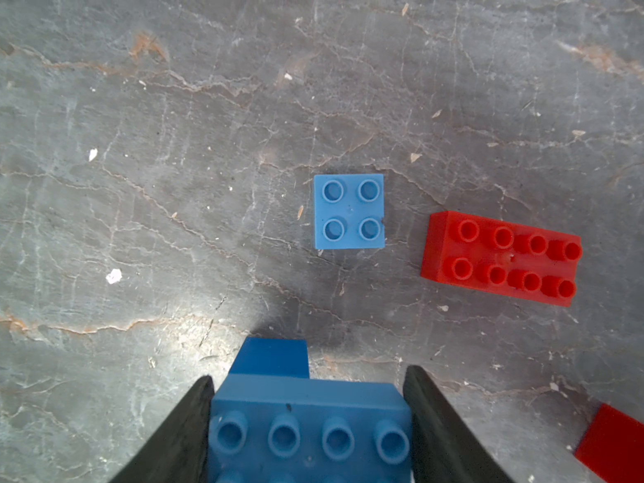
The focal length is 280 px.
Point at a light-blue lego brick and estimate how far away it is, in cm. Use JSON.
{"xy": [347, 196], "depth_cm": 12.5}
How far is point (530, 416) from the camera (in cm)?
14.7
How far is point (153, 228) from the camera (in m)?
0.14
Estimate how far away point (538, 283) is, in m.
0.12
